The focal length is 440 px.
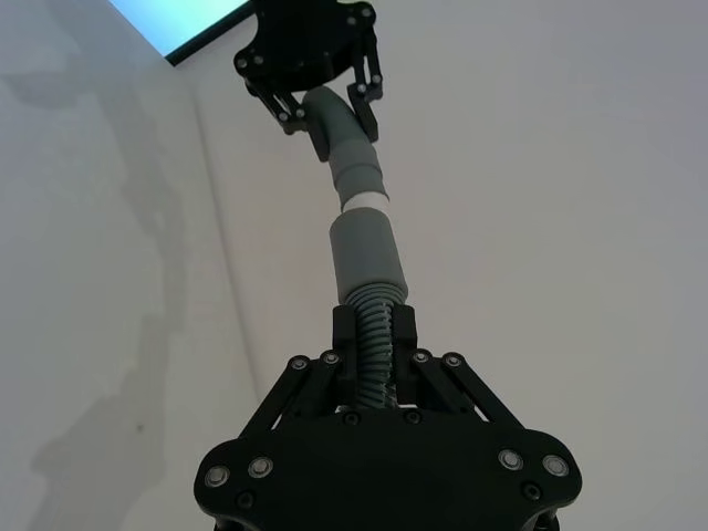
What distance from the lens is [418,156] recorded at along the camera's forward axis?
54.2 cm

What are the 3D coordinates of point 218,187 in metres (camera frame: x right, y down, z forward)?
(-0.188, -0.110, 0.611)

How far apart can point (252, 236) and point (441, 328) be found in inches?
10.80

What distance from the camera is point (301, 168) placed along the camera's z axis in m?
0.58

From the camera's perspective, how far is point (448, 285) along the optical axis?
51.6cm

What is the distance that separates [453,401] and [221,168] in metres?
0.55

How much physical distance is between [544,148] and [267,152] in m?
0.35

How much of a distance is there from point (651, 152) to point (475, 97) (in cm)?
20.3

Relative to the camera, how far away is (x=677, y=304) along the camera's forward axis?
0.44 m

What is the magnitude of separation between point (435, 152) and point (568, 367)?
28.9 centimetres

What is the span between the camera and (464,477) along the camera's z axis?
0.10 meters

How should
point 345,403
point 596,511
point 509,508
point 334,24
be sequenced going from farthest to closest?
point 596,511
point 334,24
point 345,403
point 509,508

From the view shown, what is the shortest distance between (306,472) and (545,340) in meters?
0.43

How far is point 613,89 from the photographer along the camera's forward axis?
1.611ft

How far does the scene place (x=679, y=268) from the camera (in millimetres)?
448

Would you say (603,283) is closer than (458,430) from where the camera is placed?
No

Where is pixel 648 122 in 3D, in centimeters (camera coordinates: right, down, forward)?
(32.7, -15.9, 47.6)

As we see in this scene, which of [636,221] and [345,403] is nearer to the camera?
[345,403]

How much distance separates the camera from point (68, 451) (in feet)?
0.92

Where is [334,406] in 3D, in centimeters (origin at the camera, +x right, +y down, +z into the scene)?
(-0.6, 4.9, 15.1)

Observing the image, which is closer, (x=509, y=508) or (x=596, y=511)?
(x=509, y=508)

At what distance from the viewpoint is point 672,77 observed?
0.48 metres

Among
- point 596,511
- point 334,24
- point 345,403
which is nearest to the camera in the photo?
point 345,403
